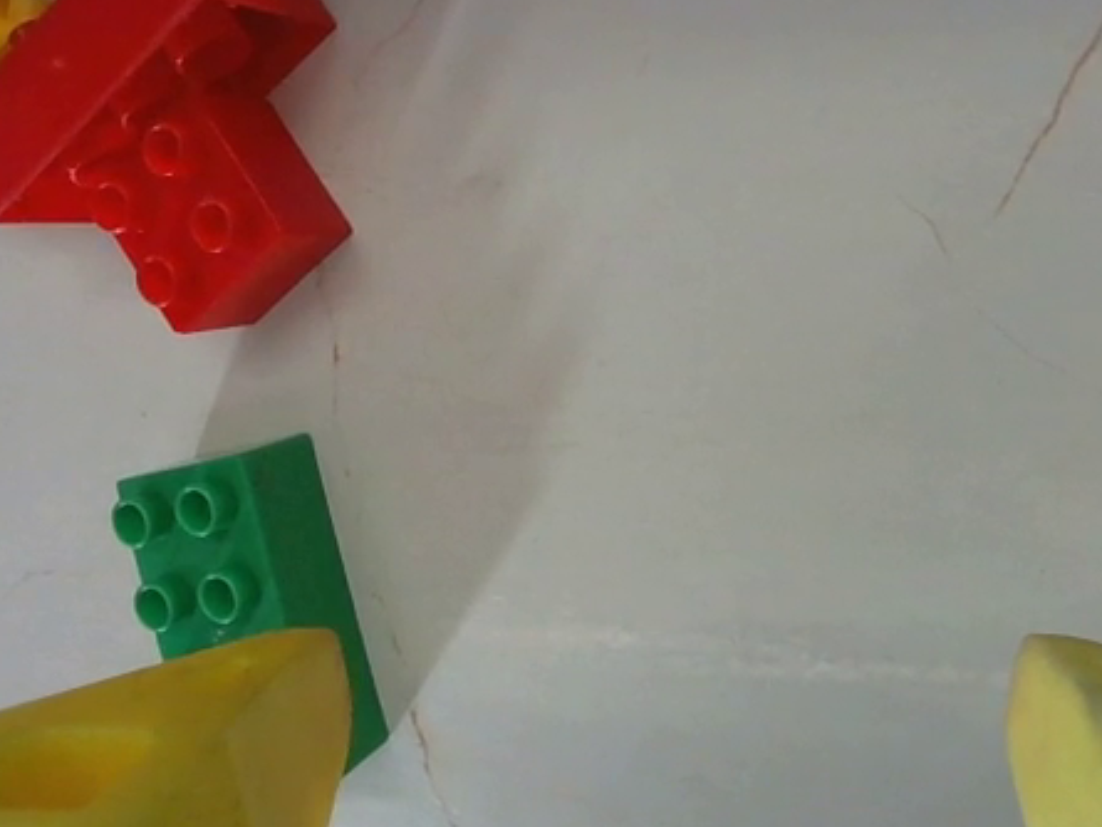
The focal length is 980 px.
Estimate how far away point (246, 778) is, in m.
0.074
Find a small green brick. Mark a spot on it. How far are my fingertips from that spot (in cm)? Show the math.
Where the fingertips would meet: pixel (680, 679), depth ≈ 9.4 cm
Small green brick: pixel (229, 536), depth ≈ 17.5 cm
Forward = object depth - fingertip depth = 17.5 - 9.4 = 8.1 cm
Right of the fingertips ≈ -8.0 cm
Down from the fingertips ≈ 0.3 cm
Distance = √(forward² + right² + down²) = √(8.1² + (-8.0)² + 0.3²) = 11.4 cm
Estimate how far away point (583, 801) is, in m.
0.179
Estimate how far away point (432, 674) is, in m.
0.186
